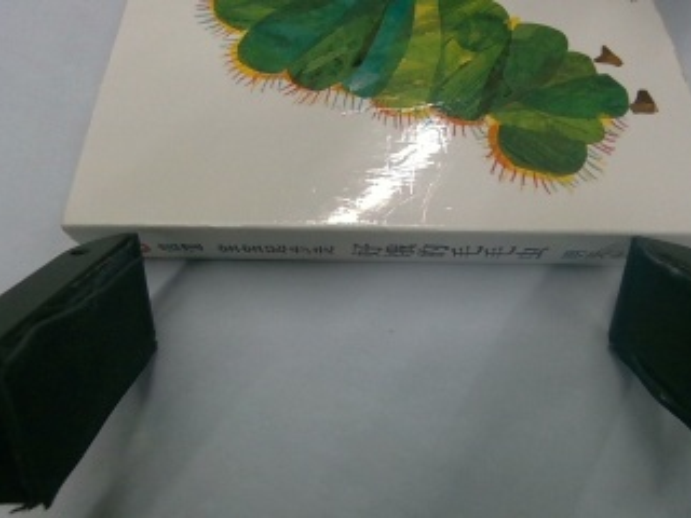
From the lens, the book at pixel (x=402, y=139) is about 3.8 inches away.
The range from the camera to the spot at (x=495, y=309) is 3.9 inches.
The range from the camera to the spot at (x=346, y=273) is 4.0 inches.
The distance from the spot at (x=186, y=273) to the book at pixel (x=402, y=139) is 2.1 inches.
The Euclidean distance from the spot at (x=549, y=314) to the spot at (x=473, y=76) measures 2.1 inches.
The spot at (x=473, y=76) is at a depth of 4.0 inches.
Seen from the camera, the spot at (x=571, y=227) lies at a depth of 3.5 inches.
